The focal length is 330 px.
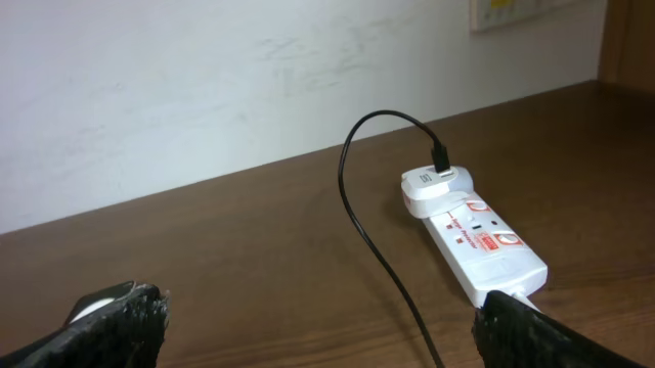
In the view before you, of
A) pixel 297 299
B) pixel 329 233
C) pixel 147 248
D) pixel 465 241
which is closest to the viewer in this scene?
pixel 465 241

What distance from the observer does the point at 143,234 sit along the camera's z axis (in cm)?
50.7

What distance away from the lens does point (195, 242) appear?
453 millimetres

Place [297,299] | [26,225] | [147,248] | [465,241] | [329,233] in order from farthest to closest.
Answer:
1. [26,225]
2. [147,248]
3. [329,233]
4. [297,299]
5. [465,241]

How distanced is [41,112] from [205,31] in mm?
310

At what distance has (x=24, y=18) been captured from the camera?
48.5cm

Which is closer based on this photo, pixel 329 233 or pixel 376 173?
pixel 329 233

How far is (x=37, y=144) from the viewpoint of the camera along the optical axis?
1.867 ft

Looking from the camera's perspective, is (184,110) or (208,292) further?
(184,110)

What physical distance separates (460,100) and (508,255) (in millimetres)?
408

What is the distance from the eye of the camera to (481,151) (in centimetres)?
48.4

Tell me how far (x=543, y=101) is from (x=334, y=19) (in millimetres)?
395

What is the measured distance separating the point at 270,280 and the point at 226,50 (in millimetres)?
377

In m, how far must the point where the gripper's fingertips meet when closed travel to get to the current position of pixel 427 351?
0.20

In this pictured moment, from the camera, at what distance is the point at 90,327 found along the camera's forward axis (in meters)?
0.07

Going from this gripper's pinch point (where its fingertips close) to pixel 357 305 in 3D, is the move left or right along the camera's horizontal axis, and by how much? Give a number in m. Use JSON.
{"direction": "right", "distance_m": 0.030}

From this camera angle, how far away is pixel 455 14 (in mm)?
542

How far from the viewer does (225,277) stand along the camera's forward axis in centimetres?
37.7

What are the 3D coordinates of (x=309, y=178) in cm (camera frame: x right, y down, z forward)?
(-2.4, -0.7, 53.6)

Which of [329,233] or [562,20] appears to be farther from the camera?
[562,20]

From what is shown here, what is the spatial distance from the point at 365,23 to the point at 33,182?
2.145 ft

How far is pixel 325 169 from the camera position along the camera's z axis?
0.55 meters

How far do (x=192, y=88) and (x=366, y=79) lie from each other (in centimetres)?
29.5

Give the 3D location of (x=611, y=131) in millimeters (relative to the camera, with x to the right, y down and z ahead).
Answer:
(394, -71, 452)

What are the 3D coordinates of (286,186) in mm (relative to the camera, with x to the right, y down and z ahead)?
(-62, 6, 534)

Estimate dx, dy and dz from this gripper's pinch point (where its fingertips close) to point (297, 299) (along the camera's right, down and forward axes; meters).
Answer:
(-0.027, 0.079, 0.230)

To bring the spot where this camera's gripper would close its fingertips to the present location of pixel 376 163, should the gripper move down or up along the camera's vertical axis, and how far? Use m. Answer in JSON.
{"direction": "up", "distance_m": 0.067}
